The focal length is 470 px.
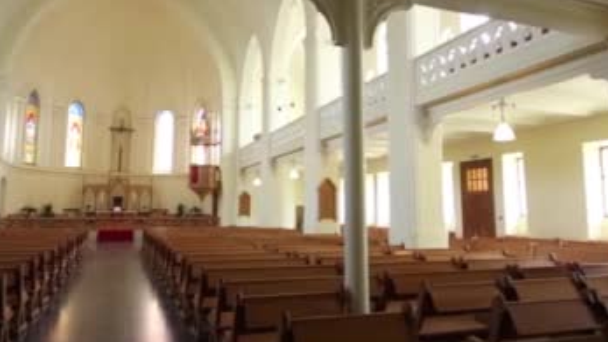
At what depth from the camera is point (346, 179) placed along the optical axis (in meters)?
3.86

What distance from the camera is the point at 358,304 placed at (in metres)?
3.64

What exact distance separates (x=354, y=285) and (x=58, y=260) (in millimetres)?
5858

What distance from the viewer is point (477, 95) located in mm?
7193

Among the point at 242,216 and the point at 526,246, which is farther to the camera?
the point at 242,216

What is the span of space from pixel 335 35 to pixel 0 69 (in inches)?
656

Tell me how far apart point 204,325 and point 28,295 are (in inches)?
82.9

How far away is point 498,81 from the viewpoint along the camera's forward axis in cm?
670

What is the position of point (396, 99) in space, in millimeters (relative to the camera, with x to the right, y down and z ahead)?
(1691, -1326, 8653)

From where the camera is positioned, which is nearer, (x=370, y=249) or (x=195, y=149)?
(x=370, y=249)

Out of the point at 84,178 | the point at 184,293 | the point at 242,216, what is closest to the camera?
the point at 184,293

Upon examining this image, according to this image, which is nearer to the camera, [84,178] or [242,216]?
[242,216]

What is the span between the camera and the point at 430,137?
27.5ft

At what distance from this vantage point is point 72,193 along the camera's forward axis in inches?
879

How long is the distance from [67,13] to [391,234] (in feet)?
61.9

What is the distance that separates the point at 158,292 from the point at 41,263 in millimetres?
1958

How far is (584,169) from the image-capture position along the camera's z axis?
9811 mm

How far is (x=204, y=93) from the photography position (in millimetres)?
24097

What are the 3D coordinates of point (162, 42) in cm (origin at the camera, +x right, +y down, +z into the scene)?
(-734, -660, 2386)

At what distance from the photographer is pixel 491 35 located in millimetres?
6780

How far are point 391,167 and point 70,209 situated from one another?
709 inches

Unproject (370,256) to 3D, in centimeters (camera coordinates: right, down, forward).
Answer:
(79, 102, 569)

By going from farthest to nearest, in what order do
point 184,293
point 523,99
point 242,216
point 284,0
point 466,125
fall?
point 242,216 → point 284,0 → point 466,125 → point 523,99 → point 184,293
